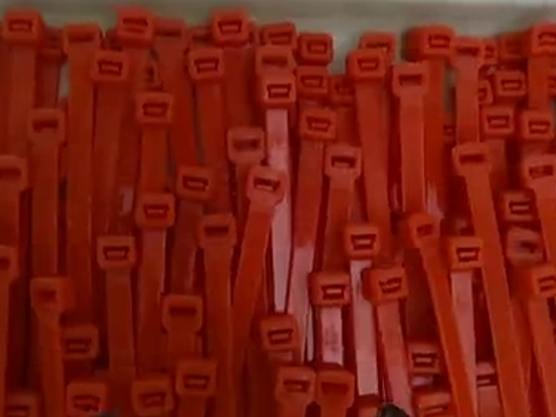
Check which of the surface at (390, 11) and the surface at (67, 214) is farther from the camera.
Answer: The surface at (390, 11)
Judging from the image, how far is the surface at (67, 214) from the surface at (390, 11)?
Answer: 10.0 centimeters
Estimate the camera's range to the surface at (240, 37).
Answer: 14.8 centimeters
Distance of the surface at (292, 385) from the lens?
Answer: 13.7 centimeters
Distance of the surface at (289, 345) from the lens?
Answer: 13.8 centimeters
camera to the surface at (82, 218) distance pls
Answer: 13.7 centimeters
